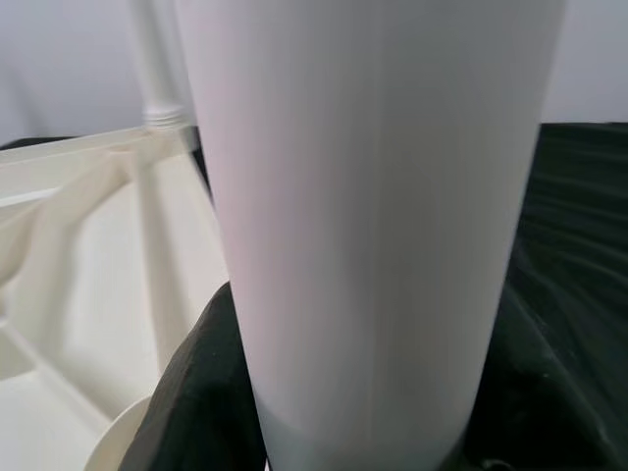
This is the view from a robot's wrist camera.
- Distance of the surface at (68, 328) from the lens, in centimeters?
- ~22 centimeters
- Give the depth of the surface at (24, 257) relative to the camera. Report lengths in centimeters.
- ~29 centimeters
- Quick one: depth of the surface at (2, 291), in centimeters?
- ~25 centimeters
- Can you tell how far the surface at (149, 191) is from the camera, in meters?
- ~0.38 meters
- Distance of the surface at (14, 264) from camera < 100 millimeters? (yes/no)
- No
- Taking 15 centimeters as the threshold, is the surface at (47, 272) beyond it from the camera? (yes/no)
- Yes
